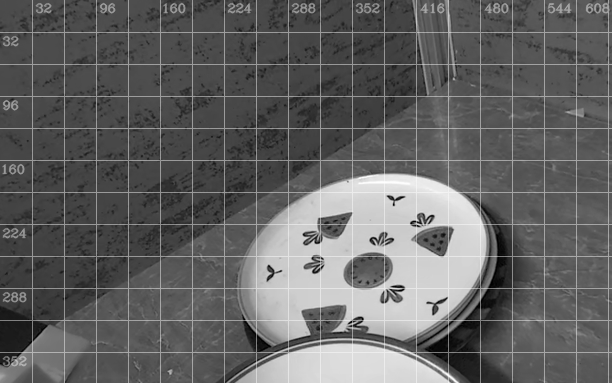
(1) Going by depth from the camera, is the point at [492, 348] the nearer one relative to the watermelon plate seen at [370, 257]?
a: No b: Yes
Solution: b
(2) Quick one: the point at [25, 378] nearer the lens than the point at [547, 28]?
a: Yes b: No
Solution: a
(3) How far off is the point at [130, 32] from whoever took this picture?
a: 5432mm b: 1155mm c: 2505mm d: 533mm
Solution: d
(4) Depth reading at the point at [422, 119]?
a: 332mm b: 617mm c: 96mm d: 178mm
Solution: b
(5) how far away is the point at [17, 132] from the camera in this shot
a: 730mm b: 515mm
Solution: b
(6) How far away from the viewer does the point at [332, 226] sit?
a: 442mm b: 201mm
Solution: a
